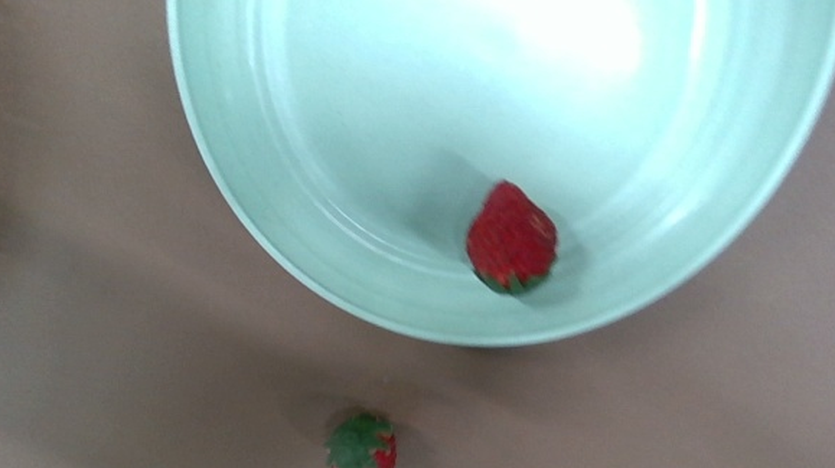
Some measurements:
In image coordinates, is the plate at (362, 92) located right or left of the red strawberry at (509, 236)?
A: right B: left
B: left
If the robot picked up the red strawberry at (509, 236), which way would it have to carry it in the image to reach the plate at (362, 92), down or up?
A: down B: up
B: up
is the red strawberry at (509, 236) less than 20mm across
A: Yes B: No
B: No
